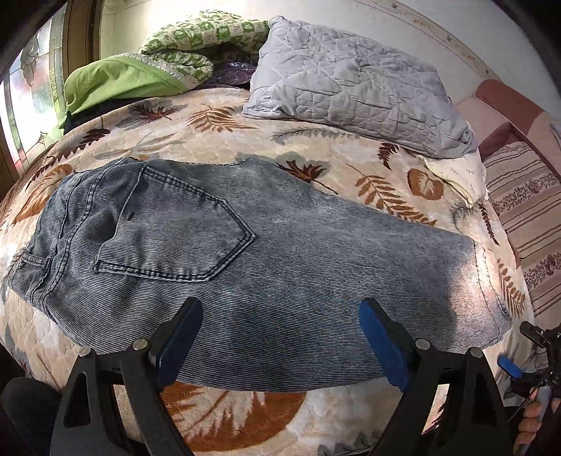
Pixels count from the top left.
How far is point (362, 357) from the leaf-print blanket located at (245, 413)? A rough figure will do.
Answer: 10 centimetres.
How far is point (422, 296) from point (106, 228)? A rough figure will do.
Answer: 32 centimetres.
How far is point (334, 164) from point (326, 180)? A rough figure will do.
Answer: 6 centimetres.
